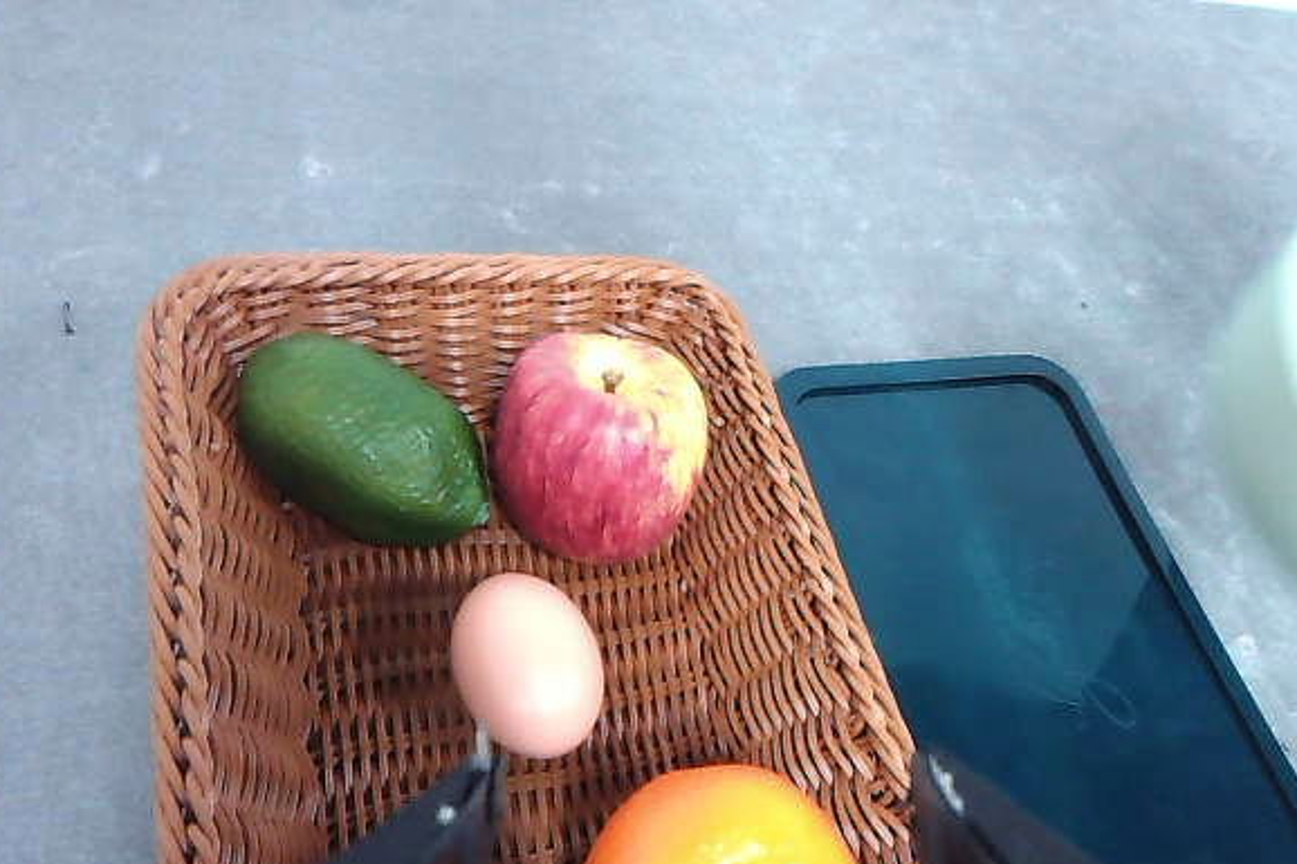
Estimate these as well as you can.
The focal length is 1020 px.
the brown egg located at (523, 645) width (real) - 0.045 metres
the red apple located at (600, 449) physical width - 0.066 metres
the brown egg located at (523, 645) depth from viewpoint - 0.301 metres
camera-to-red apple located at (600, 449) distance - 0.311 metres
